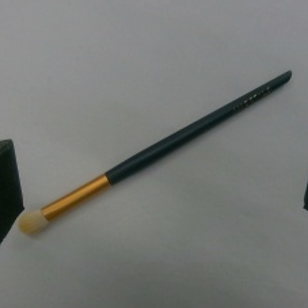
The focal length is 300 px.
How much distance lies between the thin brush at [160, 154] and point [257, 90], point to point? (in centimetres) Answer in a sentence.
The vector from the thin brush at [160, 154] to point [257, 90] has a length of 6 cm.
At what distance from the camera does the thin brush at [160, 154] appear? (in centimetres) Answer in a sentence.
Relative to the camera, the thin brush at [160, 154] sits at a depth of 15 cm.
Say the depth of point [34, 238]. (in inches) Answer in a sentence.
Point [34, 238] is at a depth of 6 in.
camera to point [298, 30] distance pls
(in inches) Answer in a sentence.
Relative to the camera, point [298, 30] sits at a depth of 7 in.
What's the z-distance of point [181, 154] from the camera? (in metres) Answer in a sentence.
The z-distance from the camera to point [181, 154] is 0.15 m.
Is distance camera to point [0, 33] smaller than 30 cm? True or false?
true
